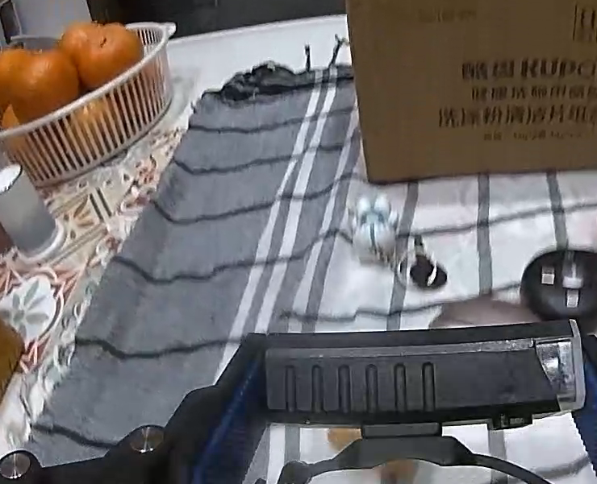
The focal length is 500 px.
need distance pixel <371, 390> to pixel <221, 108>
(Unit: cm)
Estimated: 43.1 centimetres.

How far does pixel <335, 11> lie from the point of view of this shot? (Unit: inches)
The camera is 26.9 inches from pixel <335, 11>.

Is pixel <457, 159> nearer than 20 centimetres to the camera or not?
no

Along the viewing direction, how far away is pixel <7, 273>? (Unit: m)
Estimated at 0.381 metres.

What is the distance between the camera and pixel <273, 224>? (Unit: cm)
34.6 centimetres from the camera.

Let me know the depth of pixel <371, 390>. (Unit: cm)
Roughly 10.0 centimetres from the viewpoint.

